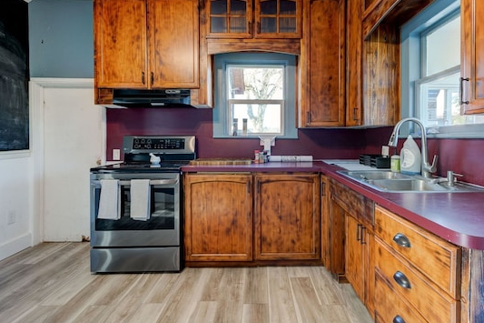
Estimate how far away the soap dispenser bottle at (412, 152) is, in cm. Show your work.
Edge pixels: (410, 135), (410, 174)
Real span: about 27.8 cm
Apparent span = 174 - 135 = 39 px
Focal length: about 280 px
Distance from the camera = focal length * real span / apparent span = 280 * 27.8 / 39 = 199.6 cm
